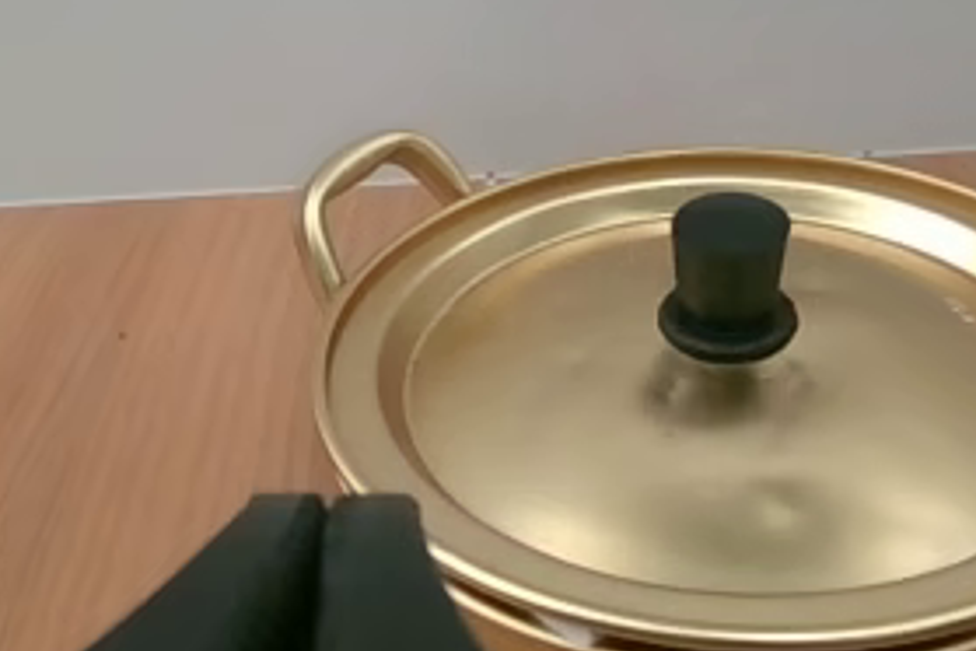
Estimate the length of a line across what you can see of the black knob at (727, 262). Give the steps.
Real size ≈ 3.3 cm
Endpoints: (727, 194), (727, 362)
Size in pixels = 362 − 194 = 168 px
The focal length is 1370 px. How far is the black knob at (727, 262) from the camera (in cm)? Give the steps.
Depth = focal length × real size / size in pixels = 1370 × 3.3 / 168 = 26.9 cm
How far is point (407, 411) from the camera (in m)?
0.27
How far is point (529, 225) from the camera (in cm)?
32.6
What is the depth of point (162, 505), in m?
0.35
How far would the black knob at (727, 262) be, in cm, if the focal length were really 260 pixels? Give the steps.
Depth = focal length × real size / size in pixels = 260 × 3.3 / 168 = 5.1 cm
